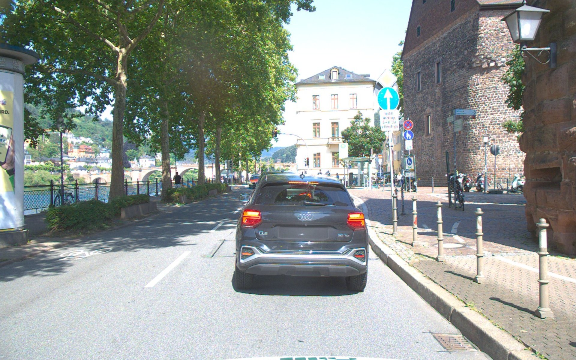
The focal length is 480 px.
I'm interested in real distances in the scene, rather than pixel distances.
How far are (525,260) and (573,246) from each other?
3.34 ft

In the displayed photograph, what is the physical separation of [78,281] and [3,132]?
5.44m

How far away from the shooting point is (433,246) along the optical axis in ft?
29.1

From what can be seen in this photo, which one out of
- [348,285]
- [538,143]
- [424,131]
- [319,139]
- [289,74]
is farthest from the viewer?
[319,139]

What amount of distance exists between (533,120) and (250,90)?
29.2 metres

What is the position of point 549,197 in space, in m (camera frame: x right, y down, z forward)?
(4.27, 0.33, 8.07)

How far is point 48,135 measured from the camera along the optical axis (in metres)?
22.6

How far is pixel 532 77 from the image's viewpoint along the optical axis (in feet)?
28.6

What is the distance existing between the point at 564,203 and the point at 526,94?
2.38 m

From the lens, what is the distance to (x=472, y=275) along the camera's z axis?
647cm

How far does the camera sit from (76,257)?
9664 millimetres

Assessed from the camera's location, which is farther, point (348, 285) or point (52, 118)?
point (52, 118)

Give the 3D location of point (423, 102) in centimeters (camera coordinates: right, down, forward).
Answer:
(1373, -745, 5077)

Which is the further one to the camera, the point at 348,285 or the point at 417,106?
the point at 417,106

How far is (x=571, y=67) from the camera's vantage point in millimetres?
7379

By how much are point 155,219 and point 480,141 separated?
101 feet

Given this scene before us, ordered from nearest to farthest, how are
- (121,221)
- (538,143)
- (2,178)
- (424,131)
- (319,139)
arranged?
1. (538,143)
2. (2,178)
3. (121,221)
4. (424,131)
5. (319,139)

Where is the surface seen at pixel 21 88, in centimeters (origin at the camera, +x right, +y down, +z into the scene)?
(-631, -197, 1128)

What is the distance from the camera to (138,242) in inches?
449

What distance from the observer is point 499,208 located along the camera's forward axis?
17576 mm

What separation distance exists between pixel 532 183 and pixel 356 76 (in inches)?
2506

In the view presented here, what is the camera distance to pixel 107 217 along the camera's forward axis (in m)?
15.7

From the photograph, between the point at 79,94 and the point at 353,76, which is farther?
the point at 353,76
